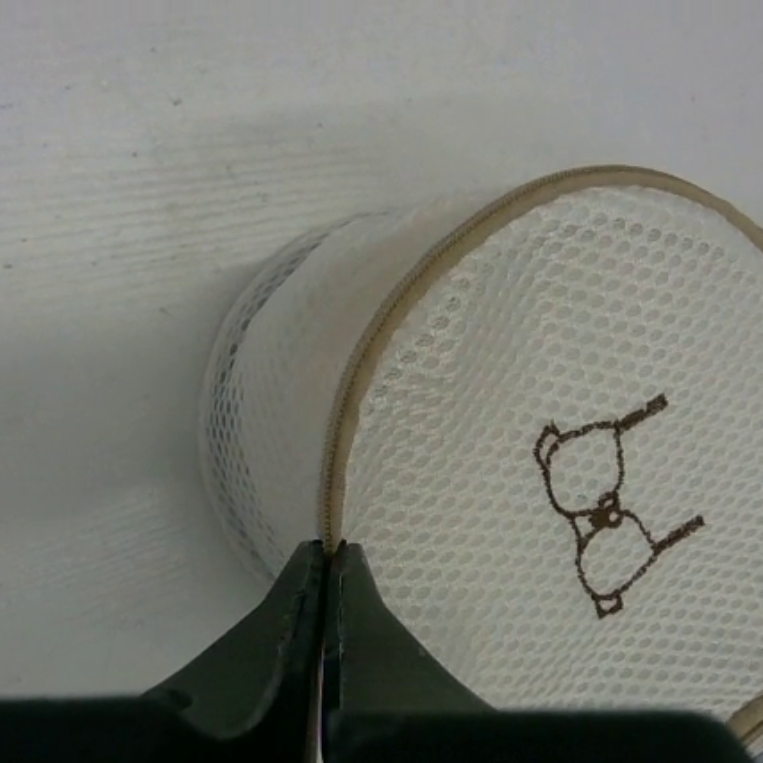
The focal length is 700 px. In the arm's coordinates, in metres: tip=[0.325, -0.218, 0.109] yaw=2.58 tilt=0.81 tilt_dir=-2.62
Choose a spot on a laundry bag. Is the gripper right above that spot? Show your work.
Laundry bag: pixel (560, 394)
Where the gripper would land: (242, 483)
Offset right in the picture ≈ 0.050 m
Offset up in the picture ≈ 0.033 m
Picture right, in the arm's axes = (cos(yaw), sin(yaw)) = (cos(2.58), sin(2.58)) = (-0.846, 0.533)
Picture up, in the arm's axes = (-sin(yaw), cos(yaw)) = (-0.533, -0.846)
Move = offset right × picture right + offset up × picture up = 0.050 × (-0.846, 0.533) + 0.033 × (-0.533, -0.846) = (-0.060, -0.001) m
New position = tip + move = (0.325, -0.218) + (-0.060, -0.001) = (0.265, -0.219) m
Length of the move = √((-0.060)² + (-0.001)²) = 0.060 m
Lined up (within 0.02 m)? 0.060 ≥ 0.02, so no
